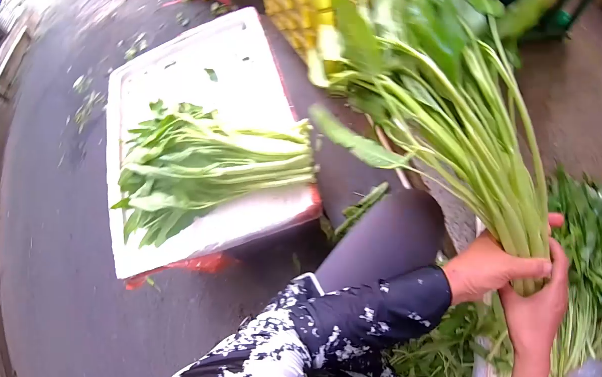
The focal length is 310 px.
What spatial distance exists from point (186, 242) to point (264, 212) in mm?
166

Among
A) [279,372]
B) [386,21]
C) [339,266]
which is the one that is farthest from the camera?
[339,266]

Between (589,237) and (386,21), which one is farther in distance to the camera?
(589,237)

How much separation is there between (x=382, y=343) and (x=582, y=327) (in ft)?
1.880

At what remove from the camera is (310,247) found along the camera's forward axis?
0.927 meters

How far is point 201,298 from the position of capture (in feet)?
2.925

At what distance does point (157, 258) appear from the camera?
560 mm

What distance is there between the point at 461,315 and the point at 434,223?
35.6 cm

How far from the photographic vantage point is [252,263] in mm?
895

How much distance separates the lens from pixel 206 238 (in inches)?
21.92

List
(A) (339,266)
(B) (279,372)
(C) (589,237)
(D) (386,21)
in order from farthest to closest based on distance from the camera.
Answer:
(C) (589,237) > (A) (339,266) > (D) (386,21) > (B) (279,372)

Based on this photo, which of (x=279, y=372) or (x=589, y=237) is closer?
(x=279, y=372)

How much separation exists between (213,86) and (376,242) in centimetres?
53.7

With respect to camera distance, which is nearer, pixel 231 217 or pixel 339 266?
pixel 339 266

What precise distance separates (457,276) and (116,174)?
2.284 feet

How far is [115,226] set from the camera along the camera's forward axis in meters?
0.584

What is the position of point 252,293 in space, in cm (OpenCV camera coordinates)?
(-15.0, 31.1, 89.0)

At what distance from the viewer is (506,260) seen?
0.811ft

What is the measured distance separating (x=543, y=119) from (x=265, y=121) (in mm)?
838

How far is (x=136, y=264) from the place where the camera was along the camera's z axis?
0.554 meters

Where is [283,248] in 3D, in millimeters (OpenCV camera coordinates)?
(-51, 176, 908)

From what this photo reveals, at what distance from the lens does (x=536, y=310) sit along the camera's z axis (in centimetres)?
23.5

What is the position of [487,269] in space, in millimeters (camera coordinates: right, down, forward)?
(184, 76, 258)
